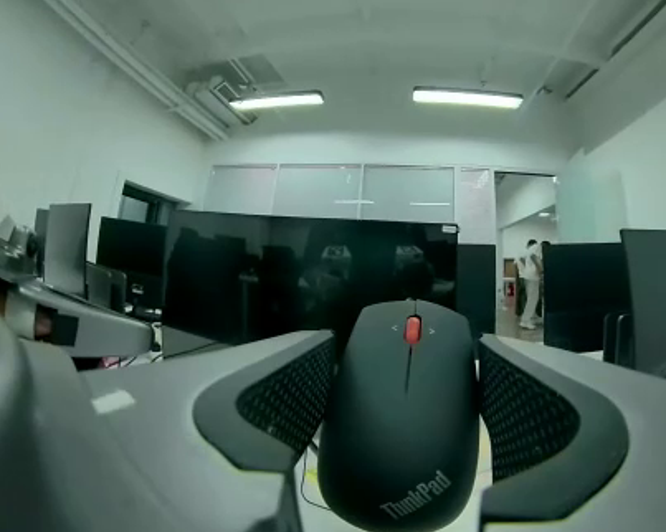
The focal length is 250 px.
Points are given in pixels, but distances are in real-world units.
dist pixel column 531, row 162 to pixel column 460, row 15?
205 centimeters.
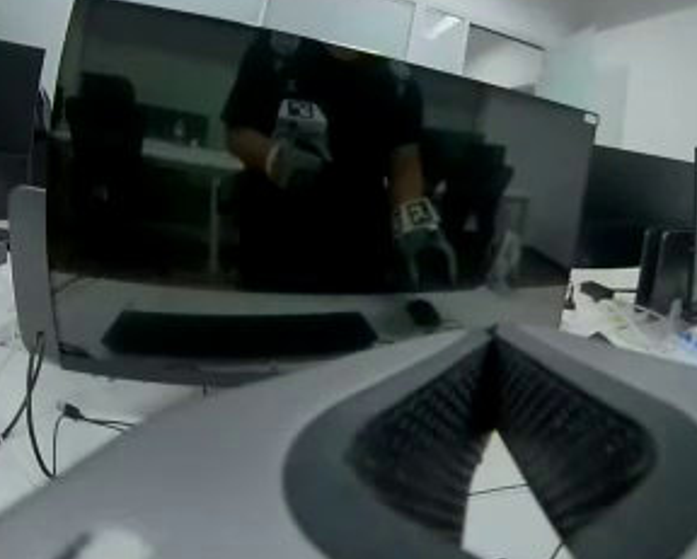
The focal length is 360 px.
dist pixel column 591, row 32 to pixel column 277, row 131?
324 centimeters.
